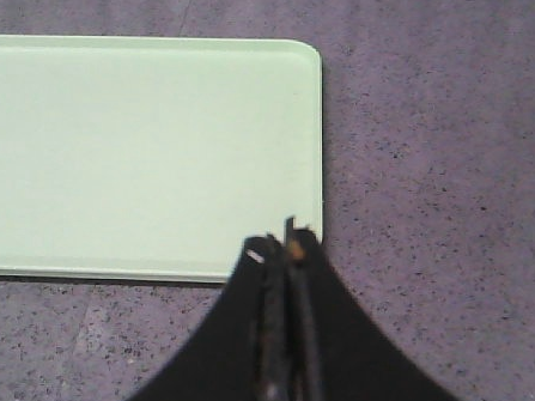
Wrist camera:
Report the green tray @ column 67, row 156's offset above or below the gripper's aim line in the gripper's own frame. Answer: down 10.5 centimeters
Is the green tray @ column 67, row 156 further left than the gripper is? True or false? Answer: true
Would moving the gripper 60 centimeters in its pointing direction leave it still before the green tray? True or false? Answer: false
